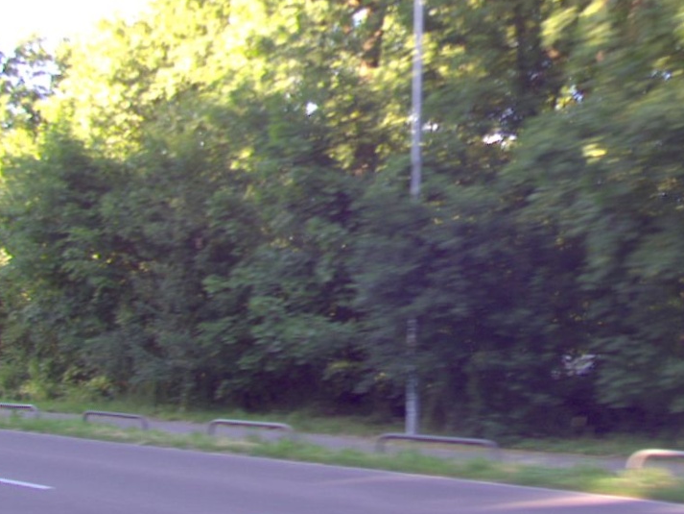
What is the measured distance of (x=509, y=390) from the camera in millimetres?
14501

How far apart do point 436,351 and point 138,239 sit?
953 centimetres

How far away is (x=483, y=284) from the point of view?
46.6 ft

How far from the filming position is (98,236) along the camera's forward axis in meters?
22.9

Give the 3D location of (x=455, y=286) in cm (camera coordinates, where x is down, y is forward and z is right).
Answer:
(43, 1413, 170)

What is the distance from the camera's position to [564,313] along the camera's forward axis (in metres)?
15.6

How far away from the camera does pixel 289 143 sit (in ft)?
59.1

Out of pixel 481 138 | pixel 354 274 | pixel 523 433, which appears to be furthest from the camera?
pixel 354 274

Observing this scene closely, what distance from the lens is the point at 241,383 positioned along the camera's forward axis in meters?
20.6

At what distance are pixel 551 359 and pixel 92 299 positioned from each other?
14522 mm

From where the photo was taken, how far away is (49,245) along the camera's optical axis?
84.7ft

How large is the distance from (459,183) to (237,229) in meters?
5.63

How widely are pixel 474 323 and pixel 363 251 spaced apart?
13.1 ft

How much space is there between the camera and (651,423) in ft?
64.4

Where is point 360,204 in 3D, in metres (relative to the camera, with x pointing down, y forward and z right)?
(-0.92, 17.57, 0.37)

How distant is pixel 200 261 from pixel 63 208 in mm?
3560

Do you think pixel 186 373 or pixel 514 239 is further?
pixel 186 373

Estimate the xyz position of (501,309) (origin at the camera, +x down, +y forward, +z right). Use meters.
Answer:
(0.81, 14.85, 2.52)

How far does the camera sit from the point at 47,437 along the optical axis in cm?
1666

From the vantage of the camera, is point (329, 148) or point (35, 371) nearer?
point (329, 148)

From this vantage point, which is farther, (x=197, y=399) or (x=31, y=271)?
(x=31, y=271)

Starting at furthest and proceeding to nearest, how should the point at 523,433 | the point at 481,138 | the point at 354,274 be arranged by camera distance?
the point at 354,274, the point at 481,138, the point at 523,433

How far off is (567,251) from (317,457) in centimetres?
610
